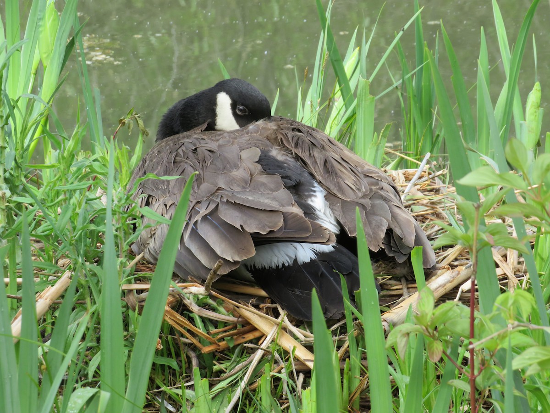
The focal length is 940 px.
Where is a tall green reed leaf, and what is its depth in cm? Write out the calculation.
Position in the image: (461, 189)
Endpoints: (430, 55), (492, 308)
Size in the image = sqrt((492 - 430)^2 + (308 - 55)^2) = 260 px
Real size: about 34.0 cm
Depth = focal length * real size / size in the image = 940 * 34.0 / 260 = 122.9 cm
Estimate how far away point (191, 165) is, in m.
1.749
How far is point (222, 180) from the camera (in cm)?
167.1
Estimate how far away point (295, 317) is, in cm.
158.6
